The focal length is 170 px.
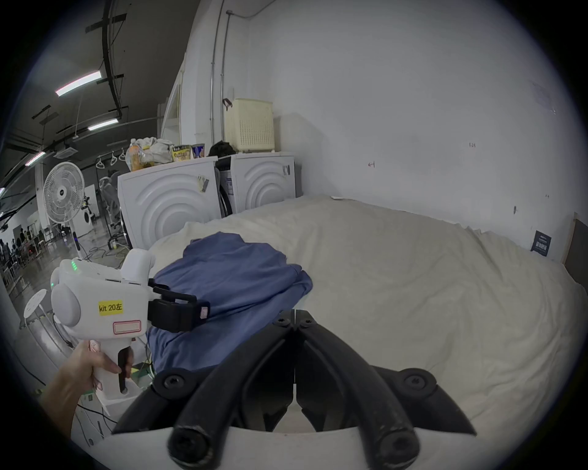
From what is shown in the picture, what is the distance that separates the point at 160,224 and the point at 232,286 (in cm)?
70.9

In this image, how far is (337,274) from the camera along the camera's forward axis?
0.382m

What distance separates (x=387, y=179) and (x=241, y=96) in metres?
1.858

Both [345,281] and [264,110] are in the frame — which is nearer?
[345,281]

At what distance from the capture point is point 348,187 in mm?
1195

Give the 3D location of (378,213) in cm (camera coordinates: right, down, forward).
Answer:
(42.8, -11.1, 80.7)

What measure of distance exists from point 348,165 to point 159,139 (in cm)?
132.8

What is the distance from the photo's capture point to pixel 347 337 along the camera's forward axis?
0.233m

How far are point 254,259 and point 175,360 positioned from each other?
295 mm

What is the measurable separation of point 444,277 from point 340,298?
285 mm

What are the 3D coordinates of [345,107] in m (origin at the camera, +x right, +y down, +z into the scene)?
(0.365, -0.899, 0.982)

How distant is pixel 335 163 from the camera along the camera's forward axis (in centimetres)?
120.5

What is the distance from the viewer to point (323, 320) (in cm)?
27.1

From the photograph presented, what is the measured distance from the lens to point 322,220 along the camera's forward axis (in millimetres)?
725

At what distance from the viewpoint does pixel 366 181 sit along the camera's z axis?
1.081m

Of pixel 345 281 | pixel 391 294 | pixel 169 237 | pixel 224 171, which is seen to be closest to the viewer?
pixel 391 294

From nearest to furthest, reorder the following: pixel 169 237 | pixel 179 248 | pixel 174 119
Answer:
pixel 179 248 < pixel 169 237 < pixel 174 119

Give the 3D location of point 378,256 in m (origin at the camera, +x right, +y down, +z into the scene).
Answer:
(0.234, 0.058, 0.442)

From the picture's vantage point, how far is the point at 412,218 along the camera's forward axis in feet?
2.355

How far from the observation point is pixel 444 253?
41.6 cm

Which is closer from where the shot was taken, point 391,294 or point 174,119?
point 391,294

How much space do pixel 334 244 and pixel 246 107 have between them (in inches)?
50.86

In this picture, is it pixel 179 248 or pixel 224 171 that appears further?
pixel 224 171
